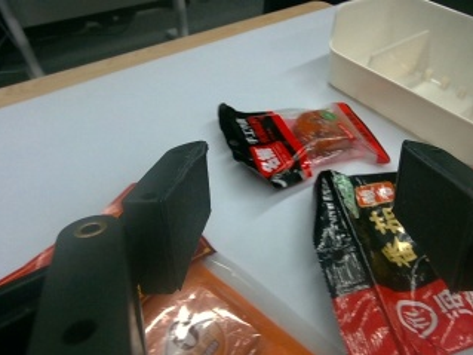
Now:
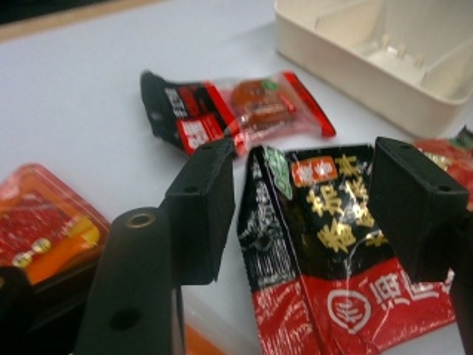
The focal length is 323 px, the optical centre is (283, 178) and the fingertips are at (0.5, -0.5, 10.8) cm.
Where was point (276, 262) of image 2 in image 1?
[351, 272]
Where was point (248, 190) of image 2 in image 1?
[320, 210]
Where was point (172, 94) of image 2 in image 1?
[243, 123]
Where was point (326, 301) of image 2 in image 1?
[396, 309]
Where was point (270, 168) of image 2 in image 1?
[339, 191]
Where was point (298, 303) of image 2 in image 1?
[375, 309]
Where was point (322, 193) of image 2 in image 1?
[384, 214]
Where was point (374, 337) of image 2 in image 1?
[442, 342]
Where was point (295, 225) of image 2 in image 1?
[365, 241]
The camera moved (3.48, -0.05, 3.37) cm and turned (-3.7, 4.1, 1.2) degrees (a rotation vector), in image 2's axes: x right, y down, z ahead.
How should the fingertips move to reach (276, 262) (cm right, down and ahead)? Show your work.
Same point in image 1: (351, 272)
Lens distortion: small
Without the rotation = (351, 272) rotated by (3.7, -4.1, -1.2) degrees = (328, 248)
Disparity in x = 328 − 276 = 52 px
Pixels from centre = 328 − 283 = 45 px
Depth = (focal length × move right − pixels from centre × move ahead) / disparity = (323 × 3.48 − 45 × 3.37) / 52 = (1124.04 − 151.65) / 52 = 972.39 / 52 = 18.7 cm
Right of the camera = (x − centre x) × depth / focal length = (276 − 283) × 18.7 / 323 = -0.4 cm
Down from the camera = (y − centre y) × depth / focal length = (262 − 178) × 18.7 / 323 = 4.9 cm
From the fingertips = (right, down, depth) − fingertips = (-0.4, 4.9, 18.7) − (0.5, -0.5, 10.8) = (-0.9, 5.4, 7.9) cm
Would closing now pinch that exact spot? no
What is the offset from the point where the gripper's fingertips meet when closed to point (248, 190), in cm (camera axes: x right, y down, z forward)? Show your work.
Same point in image 1: (320, 210)
Lens distortion: small
Without the rotation = (320, 210) rotated by (3.7, -4.1, -1.2) degrees = (297, 188)
Disparity in x = 297 − 248 = 49 px
Pixels from centre = 297 − 283 = 14 px
Depth = (focal length × move right − pixels from centre × move ahead) / disparity = (323 × 3.48 − 14 × 3.37) / 49 = (1124.04 − 47.18) / 49 = 1076.86 / 49 = 22.0 cm
Right of the camera = (x − centre x) × depth / focal length = (248 − 283) × 22.0 / 323 = -2.4 cm
Down from the camera = (y − centre y) × depth / focal length = (190 − 178) × 22.0 / 323 = 0.8 cm
From the fingertips = (right, down, depth) − fingertips = (-2.4, 0.8, 22.0) − (0.5, -0.5, 10.8) = (-2.9, 1.3, 11.2) cm
Would closing now pinch that exact spot? no
